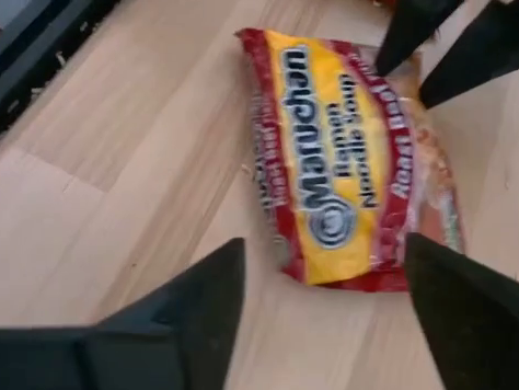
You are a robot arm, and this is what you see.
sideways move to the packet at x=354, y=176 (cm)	right: 2
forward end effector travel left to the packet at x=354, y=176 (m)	0.06
